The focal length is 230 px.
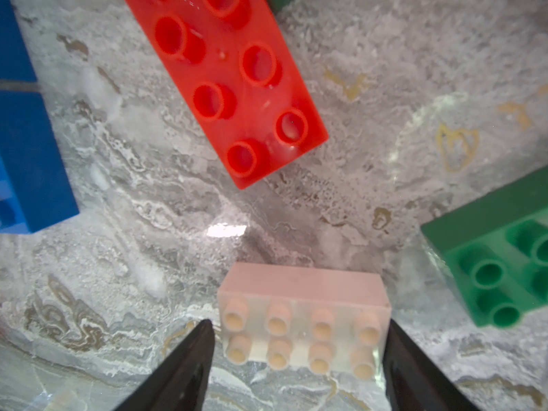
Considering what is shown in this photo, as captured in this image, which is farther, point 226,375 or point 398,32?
point 226,375

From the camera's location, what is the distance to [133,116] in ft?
0.305

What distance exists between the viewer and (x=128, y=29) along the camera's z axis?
0.271ft

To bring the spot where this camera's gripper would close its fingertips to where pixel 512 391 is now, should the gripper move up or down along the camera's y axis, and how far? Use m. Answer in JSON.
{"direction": "down", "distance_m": 0.034}

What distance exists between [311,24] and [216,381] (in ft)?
0.548

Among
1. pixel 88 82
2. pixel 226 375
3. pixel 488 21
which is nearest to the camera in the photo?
pixel 488 21

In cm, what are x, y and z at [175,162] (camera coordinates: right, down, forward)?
(-3.9, -1.6, 9.6)

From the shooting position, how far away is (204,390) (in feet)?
0.299

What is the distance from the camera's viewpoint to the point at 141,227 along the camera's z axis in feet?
0.362

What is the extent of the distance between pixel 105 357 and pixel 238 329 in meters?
0.112

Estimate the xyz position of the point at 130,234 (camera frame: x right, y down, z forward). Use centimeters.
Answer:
(-6.5, 1.2, 11.3)

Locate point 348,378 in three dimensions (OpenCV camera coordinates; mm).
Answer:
(39, 84, 118)

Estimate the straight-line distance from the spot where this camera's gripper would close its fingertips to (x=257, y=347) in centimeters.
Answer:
1.6

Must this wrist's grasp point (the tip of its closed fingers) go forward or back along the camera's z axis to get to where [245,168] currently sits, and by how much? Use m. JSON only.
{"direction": "back", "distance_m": 0.028}

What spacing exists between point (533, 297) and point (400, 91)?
0.073 metres

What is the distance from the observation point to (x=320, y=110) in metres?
0.079

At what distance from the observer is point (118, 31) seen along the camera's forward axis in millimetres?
84

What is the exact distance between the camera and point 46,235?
123 mm

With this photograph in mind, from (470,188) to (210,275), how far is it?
4.40 inches

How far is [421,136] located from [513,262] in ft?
0.149

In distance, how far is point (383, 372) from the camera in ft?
0.285

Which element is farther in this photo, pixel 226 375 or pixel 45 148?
pixel 226 375

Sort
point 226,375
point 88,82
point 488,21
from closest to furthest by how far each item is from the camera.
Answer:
point 488,21 → point 88,82 → point 226,375

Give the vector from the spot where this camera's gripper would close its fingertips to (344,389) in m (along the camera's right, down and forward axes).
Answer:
(0.029, 0.043, 0.026)

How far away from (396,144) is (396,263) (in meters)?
0.045

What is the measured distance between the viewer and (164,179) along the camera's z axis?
100mm

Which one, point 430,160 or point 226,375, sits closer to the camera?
point 430,160
